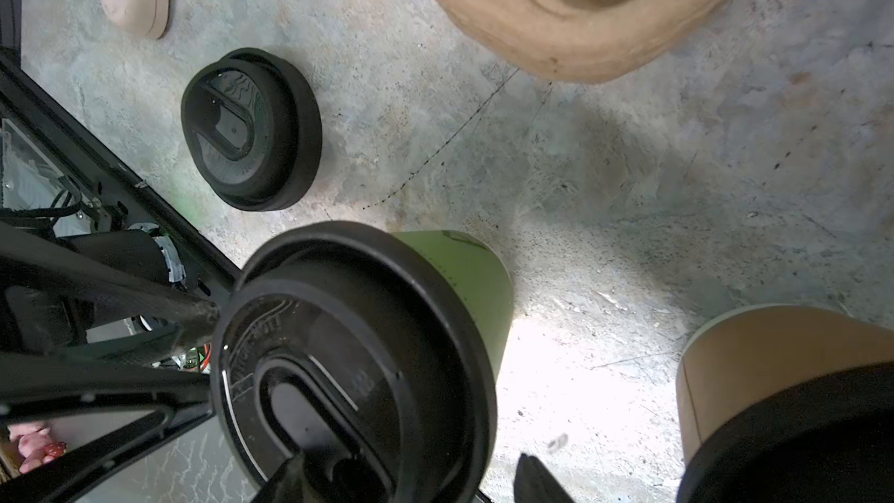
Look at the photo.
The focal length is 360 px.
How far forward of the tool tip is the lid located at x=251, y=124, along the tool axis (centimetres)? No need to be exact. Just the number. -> 16
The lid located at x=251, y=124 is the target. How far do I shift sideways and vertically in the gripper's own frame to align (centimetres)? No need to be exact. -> 9 to the left / 6 up
